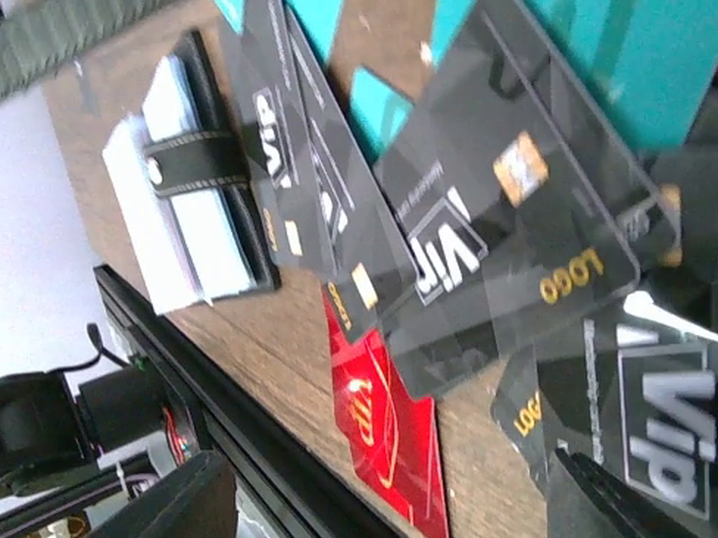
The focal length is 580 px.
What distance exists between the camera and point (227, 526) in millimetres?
97

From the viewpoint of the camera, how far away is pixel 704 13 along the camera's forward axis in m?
0.071

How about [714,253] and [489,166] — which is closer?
[714,253]

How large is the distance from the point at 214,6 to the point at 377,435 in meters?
0.158

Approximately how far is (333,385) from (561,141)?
0.460ft

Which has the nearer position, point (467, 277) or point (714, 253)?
point (714, 253)

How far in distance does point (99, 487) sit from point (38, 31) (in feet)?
2.780

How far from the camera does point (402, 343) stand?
0.515 ft

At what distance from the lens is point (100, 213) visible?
1.782 ft

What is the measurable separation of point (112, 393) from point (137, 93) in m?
0.261

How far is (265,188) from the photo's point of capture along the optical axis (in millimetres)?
211

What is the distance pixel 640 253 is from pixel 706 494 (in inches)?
1.59

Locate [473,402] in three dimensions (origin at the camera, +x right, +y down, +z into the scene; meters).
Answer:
(0.029, 0.034, 0.144)

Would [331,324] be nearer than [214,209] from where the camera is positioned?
Yes

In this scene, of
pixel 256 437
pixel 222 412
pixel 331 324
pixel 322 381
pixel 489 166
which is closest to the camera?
pixel 489 166

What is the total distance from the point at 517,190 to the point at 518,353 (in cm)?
3.6

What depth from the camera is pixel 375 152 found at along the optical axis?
144mm

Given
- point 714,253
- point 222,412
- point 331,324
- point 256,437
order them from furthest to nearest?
point 222,412 → point 256,437 → point 331,324 → point 714,253

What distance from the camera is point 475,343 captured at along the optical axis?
5.14 inches

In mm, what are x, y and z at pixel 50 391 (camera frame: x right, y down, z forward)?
(-241, 96, 455)

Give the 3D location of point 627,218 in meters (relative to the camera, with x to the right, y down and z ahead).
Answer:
(0.041, -0.008, 0.086)

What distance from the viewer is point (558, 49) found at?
0.293 ft

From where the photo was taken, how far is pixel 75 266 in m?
0.741
